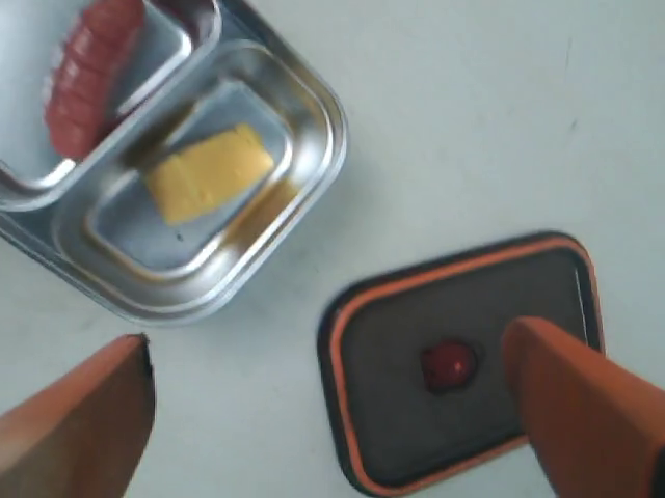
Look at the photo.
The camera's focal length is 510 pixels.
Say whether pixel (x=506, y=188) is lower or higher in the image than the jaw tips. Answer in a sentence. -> Pixel (x=506, y=188) is higher in the image.
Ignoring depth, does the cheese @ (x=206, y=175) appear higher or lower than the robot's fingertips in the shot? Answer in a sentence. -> The cheese @ (x=206, y=175) is higher in the shot.
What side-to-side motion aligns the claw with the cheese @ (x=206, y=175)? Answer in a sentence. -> The arm's lateral step to align the jaws with the cheese @ (x=206, y=175) is 7 cm to the left.
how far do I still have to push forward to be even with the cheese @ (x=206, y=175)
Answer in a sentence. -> Looking down the gripper's axis, the fingertips are behind the cheese @ (x=206, y=175) by 16 cm.
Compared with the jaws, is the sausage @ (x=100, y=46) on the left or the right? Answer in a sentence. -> Relative to the end effector, the sausage @ (x=100, y=46) falls on the left.
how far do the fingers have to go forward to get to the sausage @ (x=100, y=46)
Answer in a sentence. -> Counting only the direction the gripper points, the sausage @ (x=100, y=46) is ahead of the jaw tips by 18 cm.
